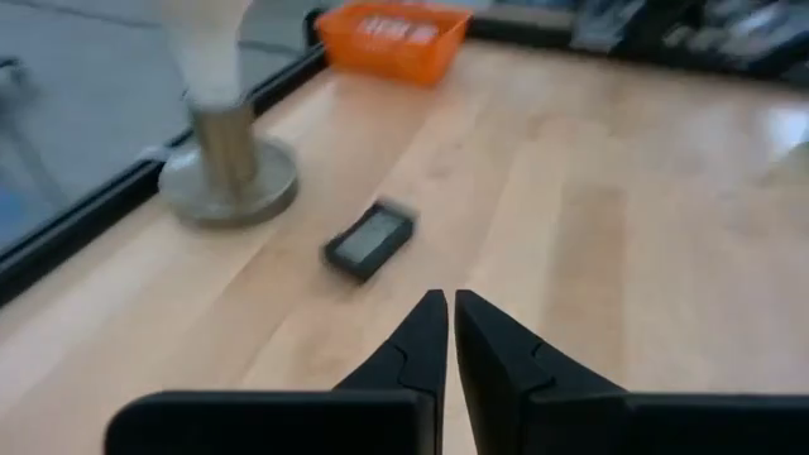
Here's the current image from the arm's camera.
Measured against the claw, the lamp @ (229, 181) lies left.
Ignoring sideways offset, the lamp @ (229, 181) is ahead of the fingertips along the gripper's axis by 19.1 centimetres.
